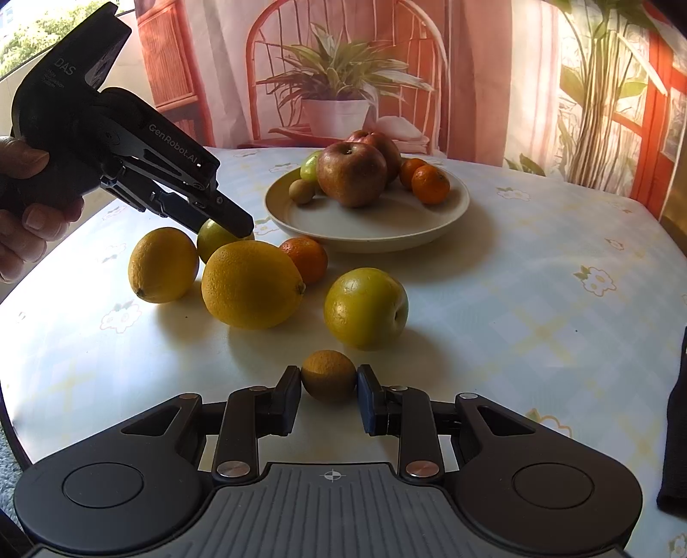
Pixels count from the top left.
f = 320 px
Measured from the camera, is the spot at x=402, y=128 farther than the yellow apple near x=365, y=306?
Yep.

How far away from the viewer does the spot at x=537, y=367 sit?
Approximately 165 millimetres.

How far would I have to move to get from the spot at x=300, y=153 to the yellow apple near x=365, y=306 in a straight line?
Approximately 405 millimetres.

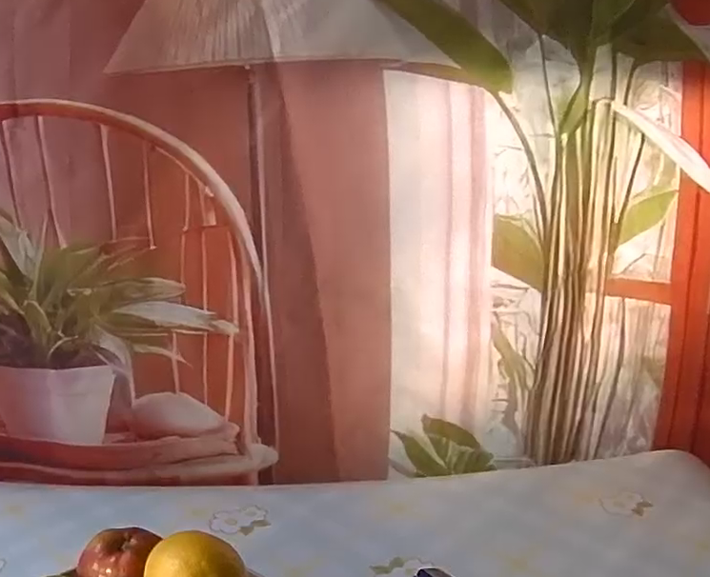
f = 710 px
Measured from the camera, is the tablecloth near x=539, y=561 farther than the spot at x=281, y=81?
Nope.

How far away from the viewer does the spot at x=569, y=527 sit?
Approximately 499 millimetres.

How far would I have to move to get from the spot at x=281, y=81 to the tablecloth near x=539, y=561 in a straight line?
Approximately 413 millimetres.

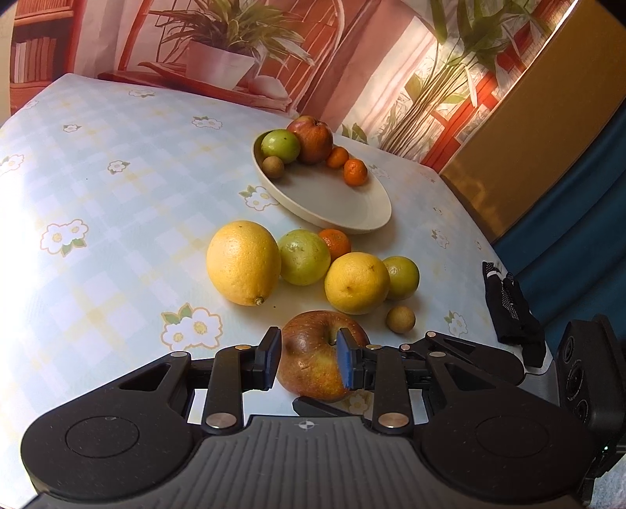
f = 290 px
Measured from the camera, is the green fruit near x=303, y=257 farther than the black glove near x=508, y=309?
Nope.

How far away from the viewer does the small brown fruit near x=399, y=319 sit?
Approximately 269 millimetres.

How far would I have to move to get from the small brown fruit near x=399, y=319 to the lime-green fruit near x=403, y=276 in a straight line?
Approximately 43 millimetres.

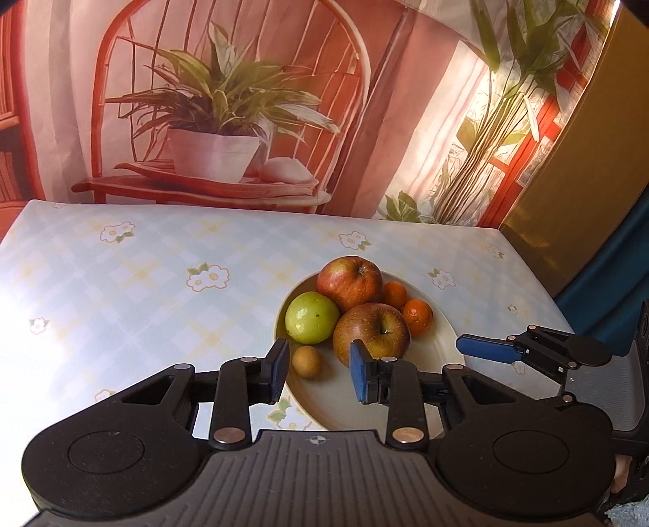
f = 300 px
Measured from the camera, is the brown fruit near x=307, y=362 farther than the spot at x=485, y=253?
Nope.

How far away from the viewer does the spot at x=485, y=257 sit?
Approximately 492 millimetres.

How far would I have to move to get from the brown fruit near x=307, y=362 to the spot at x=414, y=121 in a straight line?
Approximately 435 millimetres.

